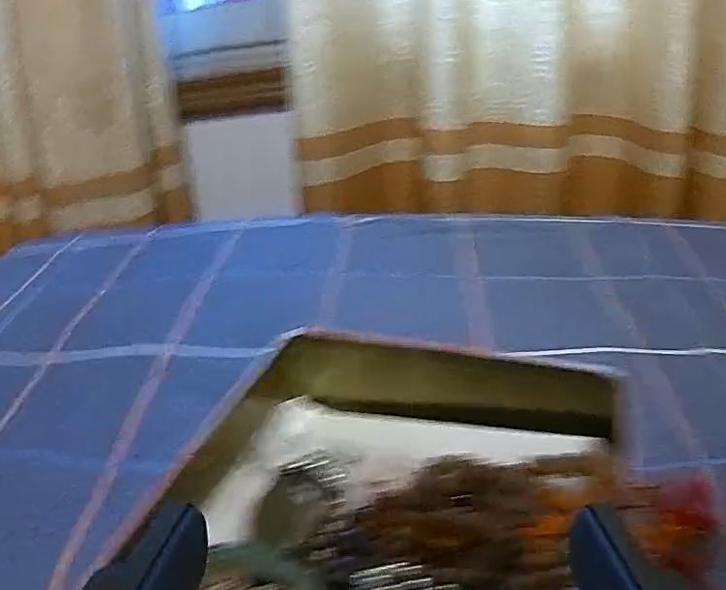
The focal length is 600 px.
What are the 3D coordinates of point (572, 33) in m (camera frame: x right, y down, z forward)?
(0.273, -0.355, 0.705)

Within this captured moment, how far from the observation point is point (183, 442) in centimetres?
26.3

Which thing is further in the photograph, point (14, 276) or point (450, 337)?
point (14, 276)

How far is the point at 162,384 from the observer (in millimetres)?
303

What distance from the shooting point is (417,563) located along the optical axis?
170mm

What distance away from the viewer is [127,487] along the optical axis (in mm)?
238

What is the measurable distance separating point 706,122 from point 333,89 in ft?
1.76

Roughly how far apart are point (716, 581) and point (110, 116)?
76.9cm

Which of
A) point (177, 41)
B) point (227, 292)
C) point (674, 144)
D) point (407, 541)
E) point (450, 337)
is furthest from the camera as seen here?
point (177, 41)

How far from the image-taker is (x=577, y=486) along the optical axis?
6.78 inches

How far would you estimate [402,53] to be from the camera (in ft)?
2.48

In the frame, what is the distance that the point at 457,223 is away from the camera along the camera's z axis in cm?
46.3

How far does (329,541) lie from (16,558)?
137 mm

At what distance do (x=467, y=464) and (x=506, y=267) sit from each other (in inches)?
8.92

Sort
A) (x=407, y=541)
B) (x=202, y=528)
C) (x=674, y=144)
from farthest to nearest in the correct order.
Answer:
1. (x=674, y=144)
2. (x=407, y=541)
3. (x=202, y=528)

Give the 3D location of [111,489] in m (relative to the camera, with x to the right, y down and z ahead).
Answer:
(-0.113, 0.084, 0.237)

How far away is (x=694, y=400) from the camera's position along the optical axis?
265 millimetres

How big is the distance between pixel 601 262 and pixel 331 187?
457mm

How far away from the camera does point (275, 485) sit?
0.22m

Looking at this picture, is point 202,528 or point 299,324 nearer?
point 202,528

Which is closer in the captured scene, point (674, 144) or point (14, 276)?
point (14, 276)

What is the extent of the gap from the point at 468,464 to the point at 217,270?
274mm

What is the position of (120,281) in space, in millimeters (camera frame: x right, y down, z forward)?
(-181, -13, 420)
